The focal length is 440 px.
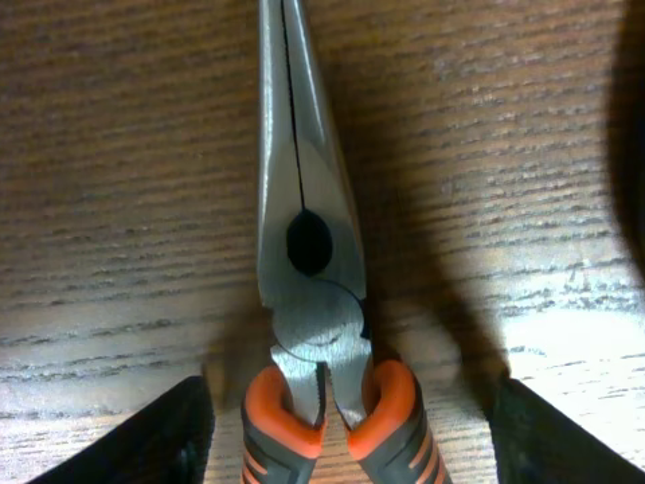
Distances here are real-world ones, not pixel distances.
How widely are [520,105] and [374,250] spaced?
3.7 cm

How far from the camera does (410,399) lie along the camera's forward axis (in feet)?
0.261

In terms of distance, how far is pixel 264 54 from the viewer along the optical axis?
68 mm

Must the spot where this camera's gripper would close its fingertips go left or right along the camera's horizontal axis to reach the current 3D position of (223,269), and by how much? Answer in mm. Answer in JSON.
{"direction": "left", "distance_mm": 26}

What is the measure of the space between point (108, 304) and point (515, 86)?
0.091m

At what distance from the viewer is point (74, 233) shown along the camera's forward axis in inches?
3.53

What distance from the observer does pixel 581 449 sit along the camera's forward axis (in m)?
0.061

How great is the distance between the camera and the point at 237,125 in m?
0.080

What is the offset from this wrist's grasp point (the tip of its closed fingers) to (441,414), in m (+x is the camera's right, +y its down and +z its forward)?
(0.021, 0.005, 0.002)

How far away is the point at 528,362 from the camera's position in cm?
9.1

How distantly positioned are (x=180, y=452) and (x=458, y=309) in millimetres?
60

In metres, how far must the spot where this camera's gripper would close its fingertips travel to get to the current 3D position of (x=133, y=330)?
0.049

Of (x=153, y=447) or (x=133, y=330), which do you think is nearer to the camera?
(x=153, y=447)

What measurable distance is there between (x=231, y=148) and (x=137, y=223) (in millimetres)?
25

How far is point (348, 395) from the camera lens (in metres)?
0.079

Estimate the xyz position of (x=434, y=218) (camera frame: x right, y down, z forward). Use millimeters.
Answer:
(22, -5, 83)

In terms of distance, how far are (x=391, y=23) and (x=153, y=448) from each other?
80mm

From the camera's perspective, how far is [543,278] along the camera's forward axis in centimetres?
8.5

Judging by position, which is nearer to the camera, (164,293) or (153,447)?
(153,447)

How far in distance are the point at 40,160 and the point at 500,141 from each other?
0.282 ft

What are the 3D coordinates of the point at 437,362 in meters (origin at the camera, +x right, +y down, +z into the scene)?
(0.025, 0.026, 0.093)

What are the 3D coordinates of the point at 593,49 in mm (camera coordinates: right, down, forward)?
(46, -33, 71)

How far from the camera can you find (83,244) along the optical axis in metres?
0.090
